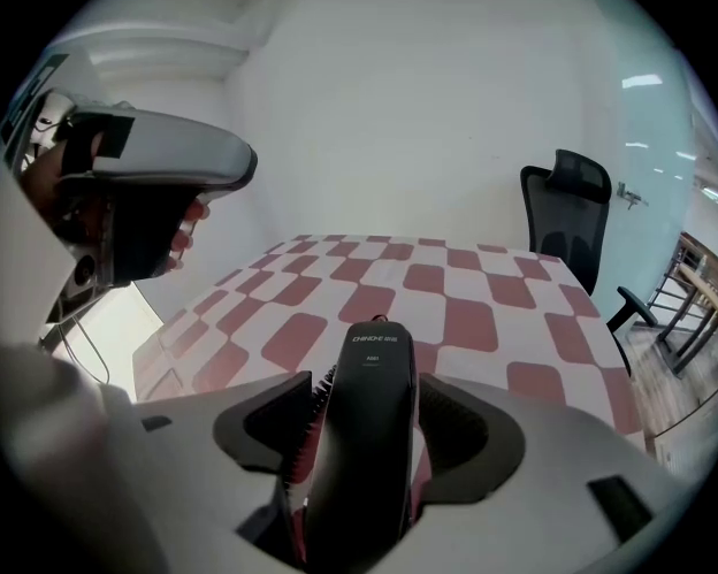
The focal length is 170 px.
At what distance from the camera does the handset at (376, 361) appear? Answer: 11.0 centimetres
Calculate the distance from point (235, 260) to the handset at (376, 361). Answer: 149.7 centimetres
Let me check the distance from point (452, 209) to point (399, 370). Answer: 92.2 centimetres
